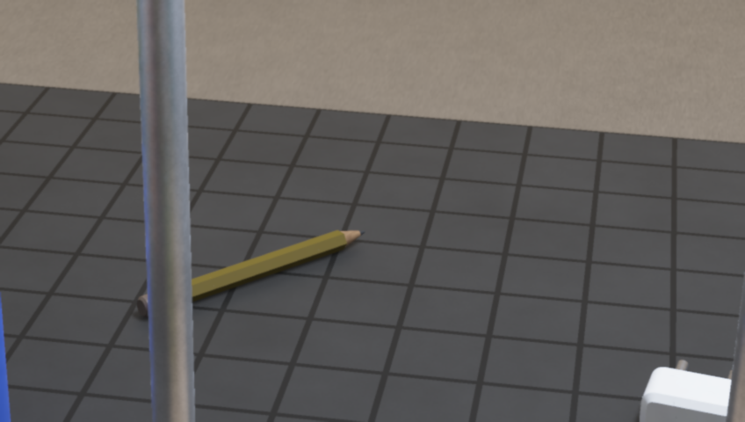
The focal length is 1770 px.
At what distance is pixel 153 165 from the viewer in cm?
50.3

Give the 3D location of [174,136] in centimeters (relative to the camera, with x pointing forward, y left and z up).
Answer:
(49.9, 5.6, 2.1)

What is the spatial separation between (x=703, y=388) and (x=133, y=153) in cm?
32.4

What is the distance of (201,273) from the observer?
0.725 meters

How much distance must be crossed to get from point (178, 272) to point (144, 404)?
0.130 m

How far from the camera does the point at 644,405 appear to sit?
2.031 ft

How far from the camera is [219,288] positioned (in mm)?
707

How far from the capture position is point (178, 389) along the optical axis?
535 mm

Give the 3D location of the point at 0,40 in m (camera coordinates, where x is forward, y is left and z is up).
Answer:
(2.714, 0.571, 0.261)

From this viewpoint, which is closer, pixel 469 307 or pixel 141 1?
pixel 141 1

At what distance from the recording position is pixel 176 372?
53.2 centimetres

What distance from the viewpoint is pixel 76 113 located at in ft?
2.867

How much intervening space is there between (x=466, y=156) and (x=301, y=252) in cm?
13.8

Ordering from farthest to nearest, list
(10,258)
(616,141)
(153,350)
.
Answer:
(616,141), (10,258), (153,350)

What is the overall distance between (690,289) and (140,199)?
0.245 meters

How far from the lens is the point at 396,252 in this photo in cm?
74.6

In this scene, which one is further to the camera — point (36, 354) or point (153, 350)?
point (36, 354)

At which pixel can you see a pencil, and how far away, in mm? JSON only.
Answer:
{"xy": [264, 265], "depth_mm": 719}
